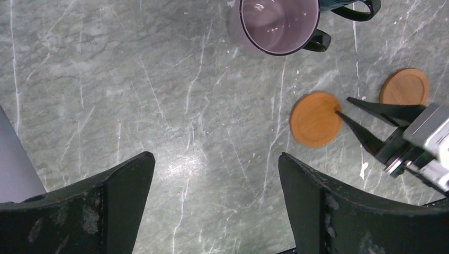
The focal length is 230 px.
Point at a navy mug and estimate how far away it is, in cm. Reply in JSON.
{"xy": [339, 11], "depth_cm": 30.6}
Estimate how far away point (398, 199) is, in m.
0.45
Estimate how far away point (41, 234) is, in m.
0.06
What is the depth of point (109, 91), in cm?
30.9
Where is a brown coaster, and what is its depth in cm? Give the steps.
Position in the image: (315, 121)
Edges: (315, 92), (315, 146)
Apparent size = 146 - 92 = 54 px
Real size ~ 8.9 cm
Distance = focal length * real size / apparent size = 230 * 8.9 / 54 = 37.9 cm
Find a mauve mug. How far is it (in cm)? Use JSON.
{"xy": [271, 25], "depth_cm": 32.2}
